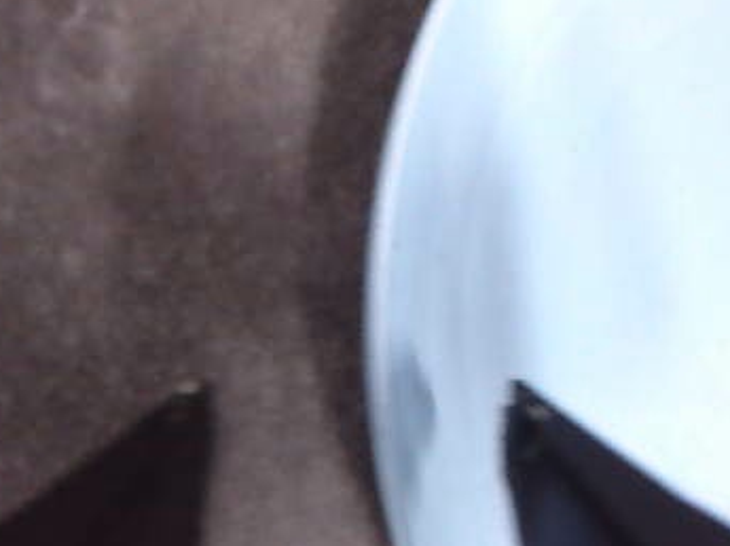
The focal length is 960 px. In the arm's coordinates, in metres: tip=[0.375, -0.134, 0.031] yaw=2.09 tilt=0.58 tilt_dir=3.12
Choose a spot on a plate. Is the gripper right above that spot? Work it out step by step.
Plate: at (701, 176)
Where the gripper would land: (315, 438)
Error right in the image ~ 0.069 m
Error up in the image ~ 0.042 m
Image right, in the arm's axes = (cos(yaw), sin(yaw)) = (cos(2.09), sin(2.09)) = (-0.496, 0.868)
Image up, in the arm's axes = (-sin(yaw), cos(yaw)) = (-0.868, -0.496)
Move = error right * image right + error up * image up = 0.069 * (-0.496, 0.868) + 0.042 * (-0.868, -0.496) = (-0.071, 0.039) m
New position = tip + move = (0.375, -0.134) + (-0.071, 0.039) = (0.304, -0.095) m
Length of the move = sqrt((-0.071)**2 + 0.039**2) = 0.081 m
Lined up (within 0.02 m)? 0.081 >= 0.02, so no
